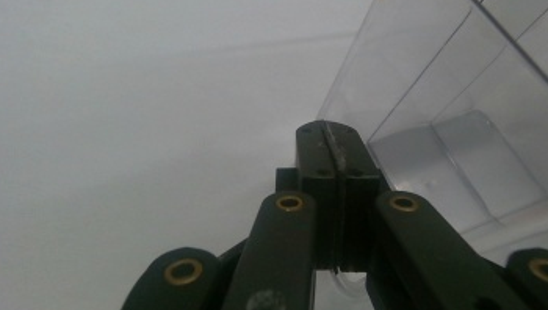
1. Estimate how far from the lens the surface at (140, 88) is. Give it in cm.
15.7 cm
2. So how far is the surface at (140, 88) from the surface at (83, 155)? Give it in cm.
4.0 cm
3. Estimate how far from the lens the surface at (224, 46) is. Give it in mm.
181 mm
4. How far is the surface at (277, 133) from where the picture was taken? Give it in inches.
6.3 in
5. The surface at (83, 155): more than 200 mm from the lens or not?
nope
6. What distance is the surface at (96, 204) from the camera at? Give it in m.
0.128 m
